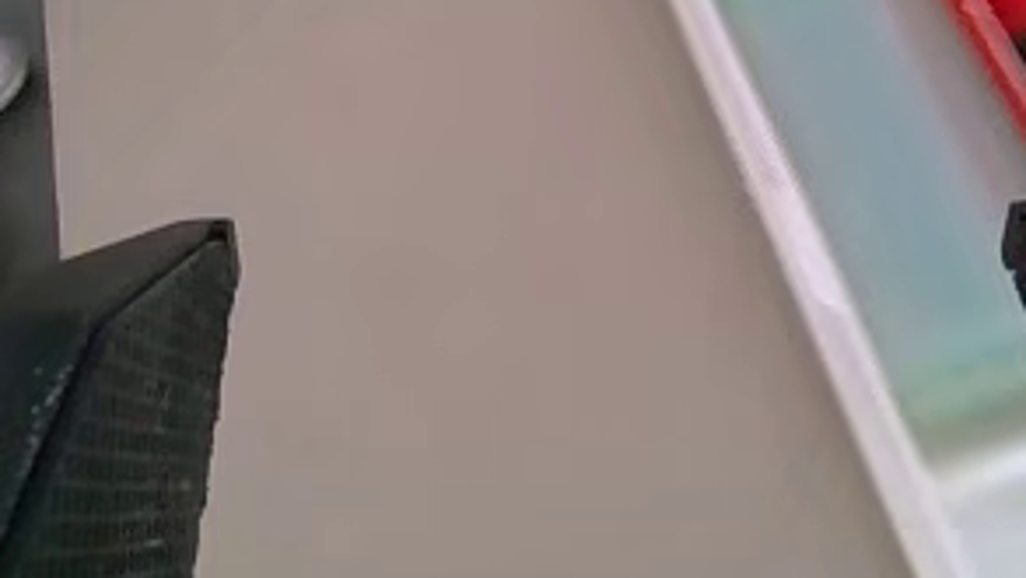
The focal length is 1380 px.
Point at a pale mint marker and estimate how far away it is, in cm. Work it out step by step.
Pixel: (898, 197)
Opposite edges: (778, 129), (915, 67)
Apparent size = √((915 - 778)² + (129 - 67)²) = 150 px
Actual size ≈ 2.3 cm
Distance from the camera = focal length · actual size / apparent size = 1380 · 2.3 / 150 = 21.2 cm
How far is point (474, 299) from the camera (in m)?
0.220
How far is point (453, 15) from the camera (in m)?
0.248
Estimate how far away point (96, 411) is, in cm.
7.3
